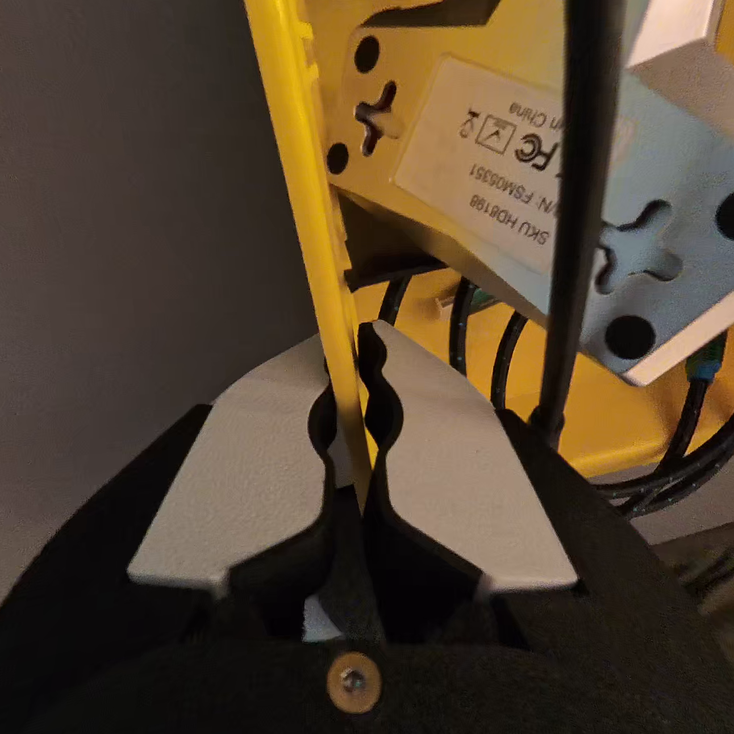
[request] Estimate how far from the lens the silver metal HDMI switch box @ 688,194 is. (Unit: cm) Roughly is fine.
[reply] 7
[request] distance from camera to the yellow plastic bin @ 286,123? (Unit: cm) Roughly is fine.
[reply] 8
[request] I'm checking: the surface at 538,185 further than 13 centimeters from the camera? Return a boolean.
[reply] false
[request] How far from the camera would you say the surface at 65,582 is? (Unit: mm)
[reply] 62
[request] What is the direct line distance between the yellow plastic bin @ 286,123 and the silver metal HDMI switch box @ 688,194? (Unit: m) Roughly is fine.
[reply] 0.06
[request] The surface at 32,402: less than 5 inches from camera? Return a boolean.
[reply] false
